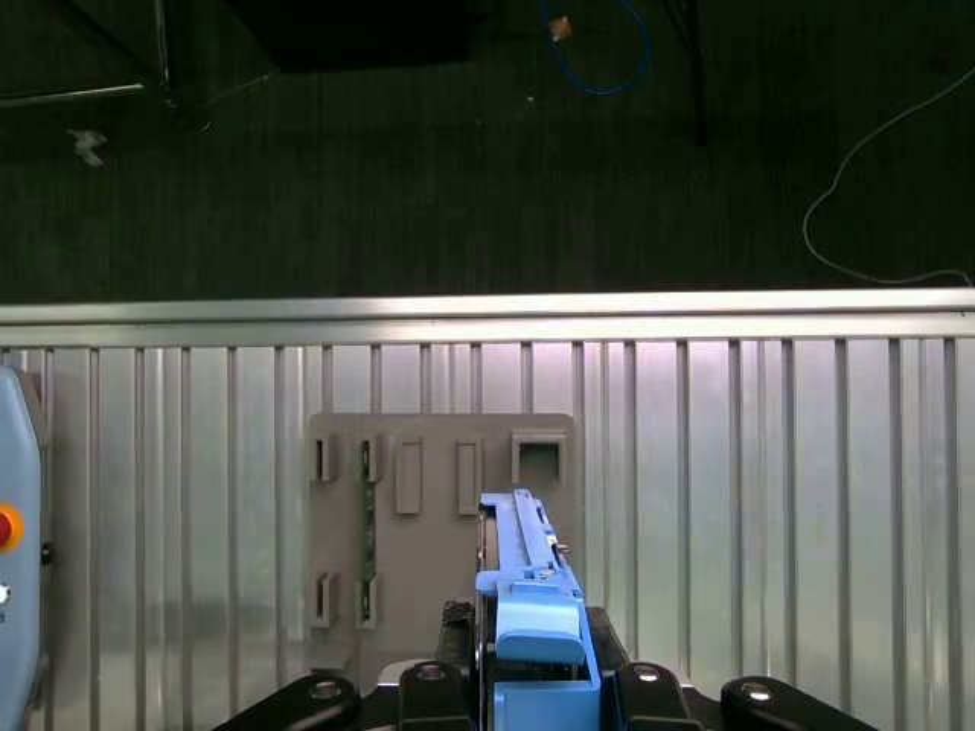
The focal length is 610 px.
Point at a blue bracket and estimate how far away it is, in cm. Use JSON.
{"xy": [543, 623], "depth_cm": 11.6}
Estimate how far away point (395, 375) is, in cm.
47.6
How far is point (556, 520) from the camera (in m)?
0.459
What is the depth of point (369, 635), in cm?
46.7
